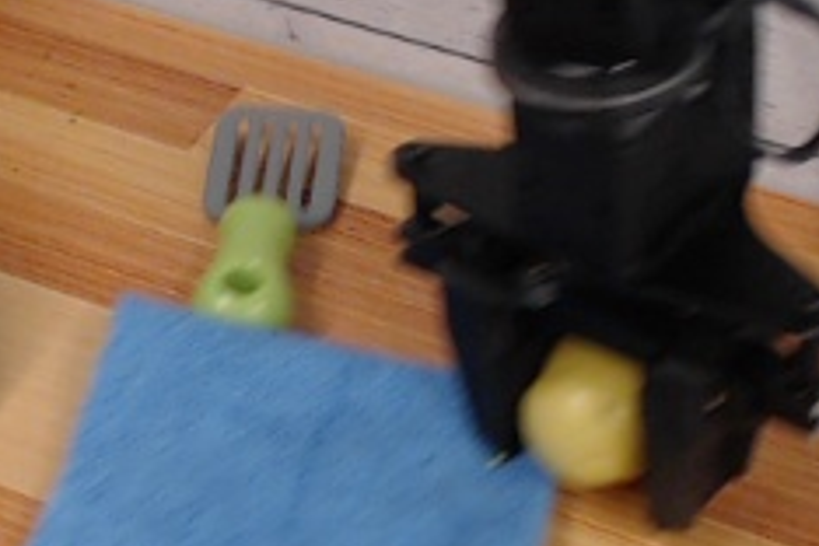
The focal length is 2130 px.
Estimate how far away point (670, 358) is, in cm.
41.9
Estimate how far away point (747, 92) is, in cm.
41.5
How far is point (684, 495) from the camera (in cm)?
43.6
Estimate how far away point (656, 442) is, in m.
0.430
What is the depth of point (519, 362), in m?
0.462
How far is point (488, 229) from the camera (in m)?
0.444
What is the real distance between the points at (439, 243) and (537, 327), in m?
0.029
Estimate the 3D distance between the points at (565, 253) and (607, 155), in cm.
3.1
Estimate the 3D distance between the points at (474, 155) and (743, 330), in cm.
7.0
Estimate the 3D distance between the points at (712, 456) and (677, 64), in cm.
8.4
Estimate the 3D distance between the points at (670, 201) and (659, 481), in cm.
6.3
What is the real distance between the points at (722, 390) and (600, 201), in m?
0.045
